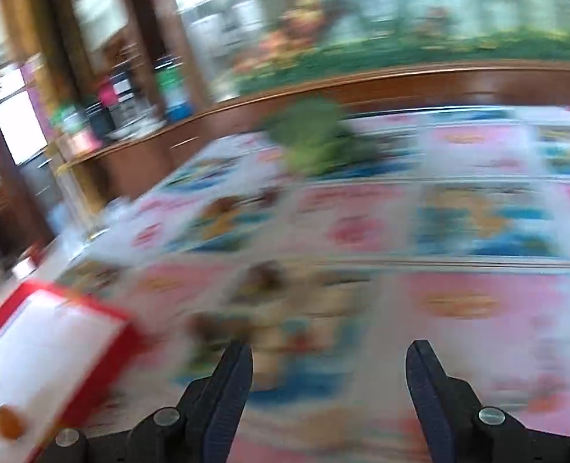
the point at (26, 167) depth estimate (millimetres)	3203
the bench @ (477, 326) depth estimate (millimetres)	193
the point at (543, 89) depth estimate (millimetres)	900
the point at (169, 155) depth estimate (millimetres)	1541
the point at (44, 361) depth estimate (millimetres)	287
the point at (554, 320) depth estimate (millimetres)	172
